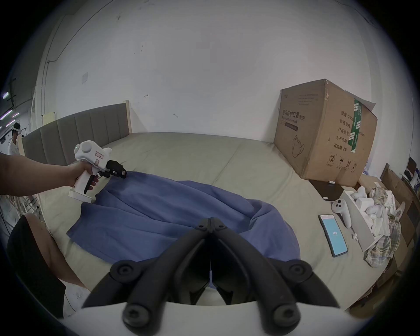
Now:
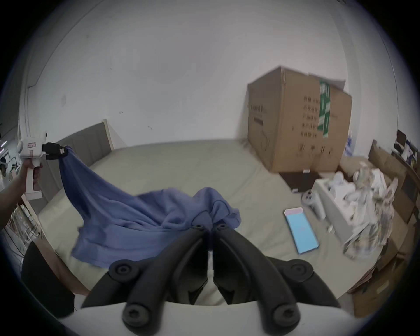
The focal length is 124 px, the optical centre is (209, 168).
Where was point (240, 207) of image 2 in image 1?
[280, 207]
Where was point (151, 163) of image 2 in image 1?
[177, 150]
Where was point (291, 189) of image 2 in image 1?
[322, 197]
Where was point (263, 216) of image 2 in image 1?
[303, 218]
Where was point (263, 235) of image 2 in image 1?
[306, 237]
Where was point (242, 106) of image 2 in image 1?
[273, 110]
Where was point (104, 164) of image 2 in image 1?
[119, 146]
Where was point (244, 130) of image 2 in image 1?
[272, 134]
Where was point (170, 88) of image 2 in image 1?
[204, 79]
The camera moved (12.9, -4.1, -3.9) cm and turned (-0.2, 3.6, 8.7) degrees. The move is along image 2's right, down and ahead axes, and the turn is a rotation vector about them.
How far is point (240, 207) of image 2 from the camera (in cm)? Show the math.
Same point in image 1: (280, 207)
Lens distortion: too large to triangulate
Depth ≈ 40.6 cm
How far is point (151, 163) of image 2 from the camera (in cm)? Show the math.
Same point in image 1: (177, 150)
Lens distortion: too large to triangulate
Depth ≈ 75.2 cm
